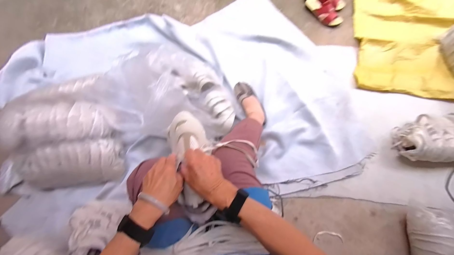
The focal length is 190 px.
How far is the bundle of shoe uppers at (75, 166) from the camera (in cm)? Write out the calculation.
Opposite edges: (16, 170), (124, 157)
Physical size ≈ 42.8 cm
Size in pixels = sqrt((124 - 16)^2 + (170 - 157)^2) = 109 px
Distance from the camera = focal length * physical size / size in pixels = 190 * 42.8 / 109 = 74.6 cm
